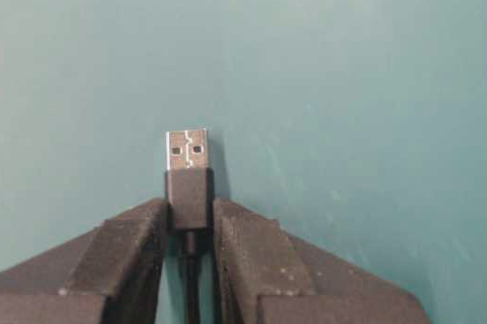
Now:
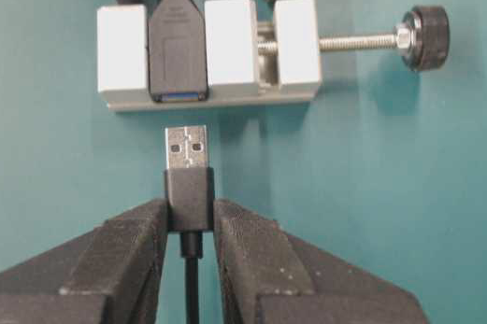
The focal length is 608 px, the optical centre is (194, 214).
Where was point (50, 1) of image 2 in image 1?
out of view
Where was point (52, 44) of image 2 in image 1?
out of view
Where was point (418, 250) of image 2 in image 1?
out of view
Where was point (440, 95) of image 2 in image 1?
out of view
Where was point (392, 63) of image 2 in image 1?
out of view
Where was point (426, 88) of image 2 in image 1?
out of view
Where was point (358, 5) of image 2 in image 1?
out of view
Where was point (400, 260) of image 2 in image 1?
out of view
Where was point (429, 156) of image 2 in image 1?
out of view
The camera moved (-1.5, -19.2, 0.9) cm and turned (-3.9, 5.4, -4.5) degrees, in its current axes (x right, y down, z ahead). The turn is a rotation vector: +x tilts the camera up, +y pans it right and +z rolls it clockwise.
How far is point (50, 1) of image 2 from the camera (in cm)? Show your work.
Match in image 1: out of view, so can't triangulate
Depth ≈ 18.3 cm
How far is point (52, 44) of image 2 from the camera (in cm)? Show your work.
Match in image 1: out of view, so can't triangulate
Depth ≈ 18.4 cm
